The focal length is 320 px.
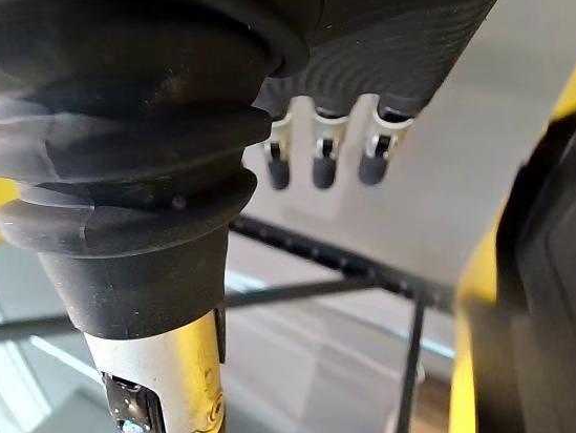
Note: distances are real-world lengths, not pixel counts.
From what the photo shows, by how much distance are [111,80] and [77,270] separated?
3.8 cm

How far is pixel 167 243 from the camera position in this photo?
62 mm

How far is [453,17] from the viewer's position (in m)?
0.073

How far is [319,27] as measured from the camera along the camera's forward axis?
7.1 cm

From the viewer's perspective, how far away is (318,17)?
68 mm

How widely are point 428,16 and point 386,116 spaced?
2.49 inches

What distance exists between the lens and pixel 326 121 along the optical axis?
144mm

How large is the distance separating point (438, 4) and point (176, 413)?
11.1 centimetres

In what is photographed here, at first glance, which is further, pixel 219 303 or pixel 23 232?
pixel 219 303

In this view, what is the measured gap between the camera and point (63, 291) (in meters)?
0.066

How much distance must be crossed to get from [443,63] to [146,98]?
3.12 inches

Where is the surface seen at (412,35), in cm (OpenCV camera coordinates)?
(3.0, -4.3, 7.8)

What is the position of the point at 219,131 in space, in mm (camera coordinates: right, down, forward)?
(-13, -16, 59)

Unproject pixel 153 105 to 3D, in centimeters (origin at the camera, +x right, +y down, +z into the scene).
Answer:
(-2.2, -1.8, 5.3)

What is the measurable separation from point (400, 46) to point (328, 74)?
0.78 inches

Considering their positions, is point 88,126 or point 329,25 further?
point 329,25

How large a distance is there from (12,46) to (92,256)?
0.114 ft

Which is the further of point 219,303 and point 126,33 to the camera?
point 219,303

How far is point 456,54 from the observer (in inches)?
3.45

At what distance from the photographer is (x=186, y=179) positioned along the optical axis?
0.061 m

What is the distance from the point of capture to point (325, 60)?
0.085 m
